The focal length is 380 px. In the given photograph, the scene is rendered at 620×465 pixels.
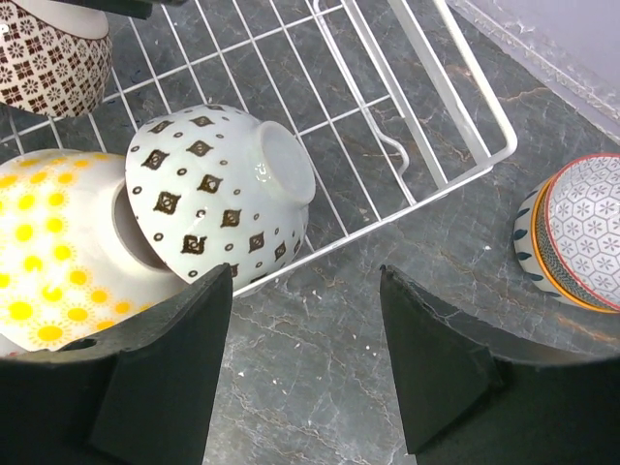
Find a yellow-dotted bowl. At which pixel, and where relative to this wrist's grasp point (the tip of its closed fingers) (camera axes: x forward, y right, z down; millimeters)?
(58, 252), offset (11, -106, -9)

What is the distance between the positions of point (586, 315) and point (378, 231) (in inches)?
7.50

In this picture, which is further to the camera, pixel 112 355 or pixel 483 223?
pixel 483 223

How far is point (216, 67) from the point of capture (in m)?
0.33

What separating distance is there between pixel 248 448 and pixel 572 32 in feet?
1.38

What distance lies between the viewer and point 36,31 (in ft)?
0.66

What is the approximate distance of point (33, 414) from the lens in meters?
0.05

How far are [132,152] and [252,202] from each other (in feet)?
0.21

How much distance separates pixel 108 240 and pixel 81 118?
0.20 metres

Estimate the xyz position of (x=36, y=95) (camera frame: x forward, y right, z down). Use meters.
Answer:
(0.214, -0.156, -0.079)

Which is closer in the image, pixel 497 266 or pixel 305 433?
pixel 305 433

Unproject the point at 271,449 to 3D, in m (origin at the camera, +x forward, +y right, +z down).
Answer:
(0.284, -0.029, 0.163)

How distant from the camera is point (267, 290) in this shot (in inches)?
11.91

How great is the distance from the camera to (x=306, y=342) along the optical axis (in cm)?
29.8

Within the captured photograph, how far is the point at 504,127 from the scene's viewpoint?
0.19 meters

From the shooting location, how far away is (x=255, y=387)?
0.29 meters

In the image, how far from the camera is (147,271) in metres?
0.18

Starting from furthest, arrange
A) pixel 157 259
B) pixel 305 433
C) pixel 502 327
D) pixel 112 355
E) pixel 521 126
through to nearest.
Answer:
pixel 521 126 > pixel 502 327 > pixel 305 433 > pixel 157 259 > pixel 112 355
